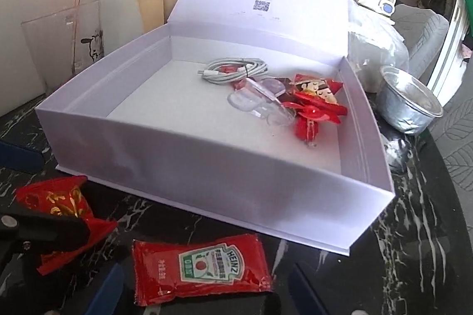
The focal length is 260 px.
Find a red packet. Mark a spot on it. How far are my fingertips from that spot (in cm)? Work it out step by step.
Where the fingertips would meet: pixel (207, 263), depth ~ 12.9 cm
Red packet: pixel (230, 264), depth ~ 13.6 cm
Forward = object depth - fingertip depth = 13.6 - 12.9 = 0.7 cm
Right of the fingertips ~ 1.2 cm
Down from the fingertips ~ 0.2 cm
Distance = sqrt(forward**2 + right**2 + down**2) = sqrt(0.7**2 + 1.2**2 + 0.2**2) = 1.4 cm
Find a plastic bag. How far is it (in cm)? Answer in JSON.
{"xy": [376, 44], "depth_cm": 23.3}
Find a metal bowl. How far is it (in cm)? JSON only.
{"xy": [406, 102], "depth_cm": 21.0}
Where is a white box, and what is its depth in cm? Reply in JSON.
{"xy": [285, 183], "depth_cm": 12.1}
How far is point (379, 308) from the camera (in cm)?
12.2
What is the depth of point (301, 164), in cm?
11.0
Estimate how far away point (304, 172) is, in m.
0.113
